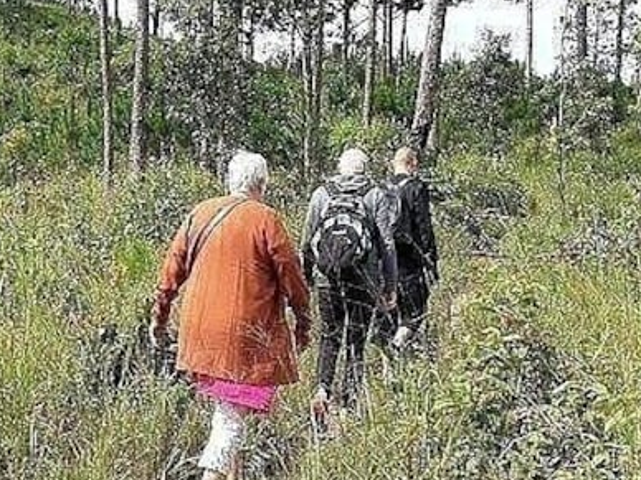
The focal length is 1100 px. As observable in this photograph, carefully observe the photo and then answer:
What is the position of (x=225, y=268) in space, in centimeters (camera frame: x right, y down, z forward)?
(-40, 12, 460)

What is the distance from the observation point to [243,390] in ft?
14.8

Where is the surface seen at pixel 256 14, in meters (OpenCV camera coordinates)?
(-0.95, -3.36, 16.30)

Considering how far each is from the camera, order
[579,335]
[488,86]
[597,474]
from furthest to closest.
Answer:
[488,86]
[579,335]
[597,474]

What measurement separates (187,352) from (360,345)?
161 cm

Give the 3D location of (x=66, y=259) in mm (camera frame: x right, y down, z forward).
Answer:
(-1810, 142, 7792)

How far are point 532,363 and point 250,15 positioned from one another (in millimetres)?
12889

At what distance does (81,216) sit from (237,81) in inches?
245

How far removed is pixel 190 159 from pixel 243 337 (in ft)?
41.9

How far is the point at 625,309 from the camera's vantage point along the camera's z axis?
245 inches

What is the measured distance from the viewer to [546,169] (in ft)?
50.5

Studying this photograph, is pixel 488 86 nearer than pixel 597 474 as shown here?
No

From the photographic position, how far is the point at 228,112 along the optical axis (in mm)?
16300

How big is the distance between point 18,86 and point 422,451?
92.1ft

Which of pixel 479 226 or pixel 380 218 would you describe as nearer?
pixel 380 218

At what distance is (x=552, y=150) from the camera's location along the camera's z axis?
54.5 ft

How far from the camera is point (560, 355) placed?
14.2 ft

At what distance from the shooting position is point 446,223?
1034 cm

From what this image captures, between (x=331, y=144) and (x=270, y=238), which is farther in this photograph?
(x=331, y=144)

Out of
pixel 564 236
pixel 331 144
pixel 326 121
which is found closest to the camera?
pixel 564 236

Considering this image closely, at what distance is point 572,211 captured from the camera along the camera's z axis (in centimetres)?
1133

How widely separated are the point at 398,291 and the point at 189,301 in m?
1.78

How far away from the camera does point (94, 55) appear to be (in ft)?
105
